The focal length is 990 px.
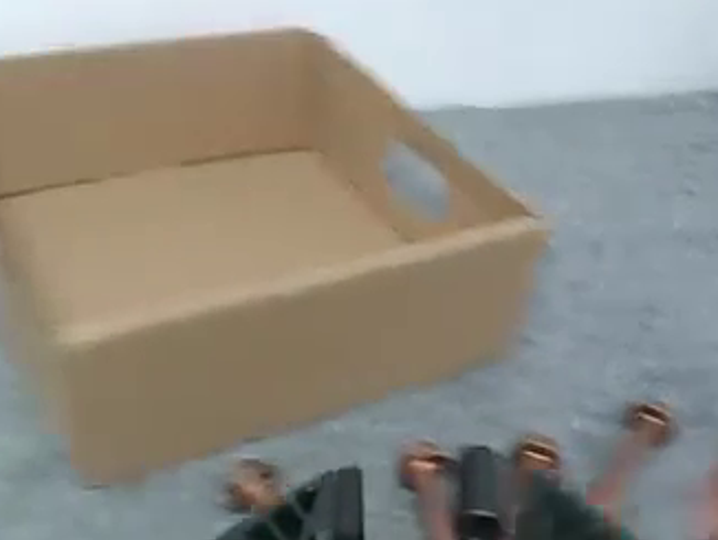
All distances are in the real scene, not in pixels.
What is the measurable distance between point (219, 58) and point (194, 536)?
0.241 m

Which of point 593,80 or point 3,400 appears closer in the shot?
point 3,400

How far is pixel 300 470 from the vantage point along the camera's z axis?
1.169 ft

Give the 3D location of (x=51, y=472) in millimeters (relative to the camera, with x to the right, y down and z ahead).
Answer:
(-104, 69, 343)

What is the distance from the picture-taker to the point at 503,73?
2.011 feet

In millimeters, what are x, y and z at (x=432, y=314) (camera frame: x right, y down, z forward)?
(27, 16, 367)

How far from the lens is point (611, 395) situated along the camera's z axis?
41.2cm

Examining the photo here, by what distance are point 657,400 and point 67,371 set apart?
242mm

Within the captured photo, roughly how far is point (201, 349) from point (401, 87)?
12.33 inches

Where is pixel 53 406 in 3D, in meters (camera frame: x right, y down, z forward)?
(-0.102, 0.046, 0.339)

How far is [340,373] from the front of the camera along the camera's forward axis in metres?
0.355

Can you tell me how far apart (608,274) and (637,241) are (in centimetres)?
4.0

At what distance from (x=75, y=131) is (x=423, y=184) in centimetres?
17.3

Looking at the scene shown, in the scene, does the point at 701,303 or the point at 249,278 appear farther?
the point at 701,303

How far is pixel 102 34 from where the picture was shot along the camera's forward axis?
1.666ft

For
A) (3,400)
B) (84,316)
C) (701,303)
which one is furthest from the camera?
(701,303)

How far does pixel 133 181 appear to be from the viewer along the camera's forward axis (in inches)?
19.24

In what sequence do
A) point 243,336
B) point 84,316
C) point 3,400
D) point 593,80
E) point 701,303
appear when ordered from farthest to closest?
point 593,80, point 701,303, point 84,316, point 3,400, point 243,336

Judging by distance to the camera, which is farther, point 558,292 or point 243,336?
point 558,292

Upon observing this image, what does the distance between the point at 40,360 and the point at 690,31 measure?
0.493m

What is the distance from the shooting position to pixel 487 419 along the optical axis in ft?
1.281

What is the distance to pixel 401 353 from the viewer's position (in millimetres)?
369

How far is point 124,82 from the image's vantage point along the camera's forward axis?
45.9 cm
